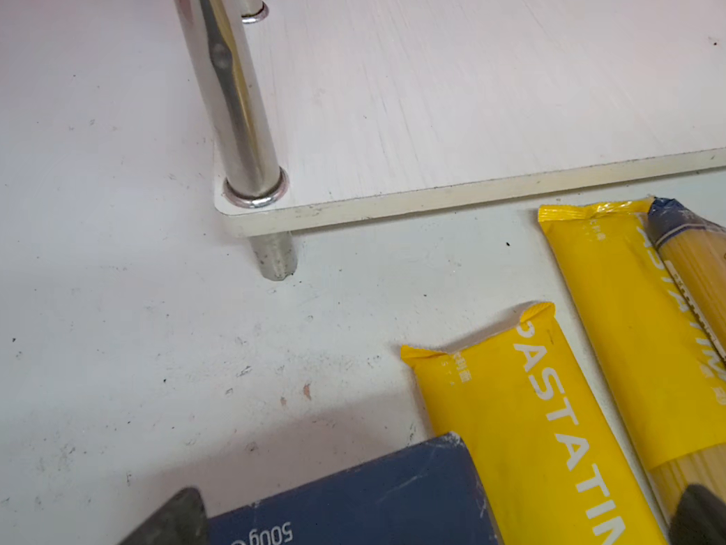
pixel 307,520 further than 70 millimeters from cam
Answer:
Yes
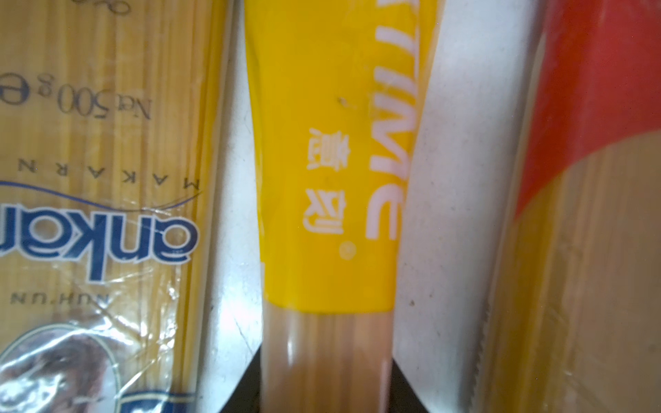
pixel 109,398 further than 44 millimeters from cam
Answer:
Yes
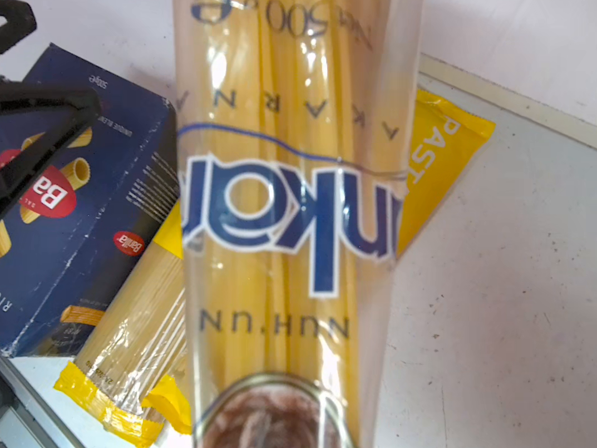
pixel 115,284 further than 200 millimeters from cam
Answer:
Yes
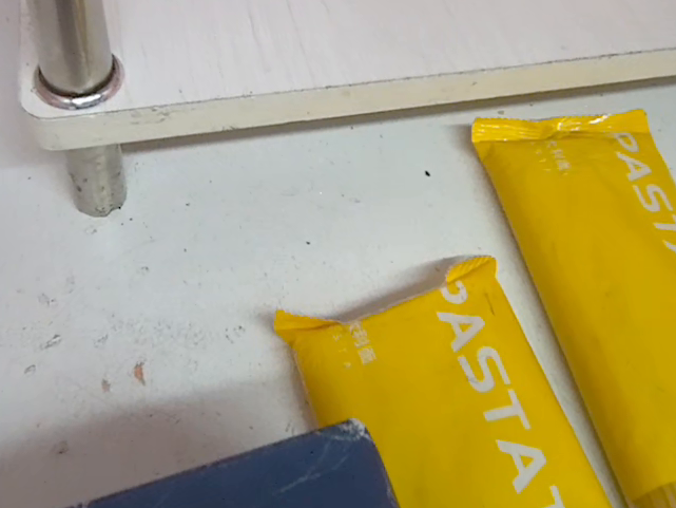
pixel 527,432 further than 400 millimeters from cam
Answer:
No
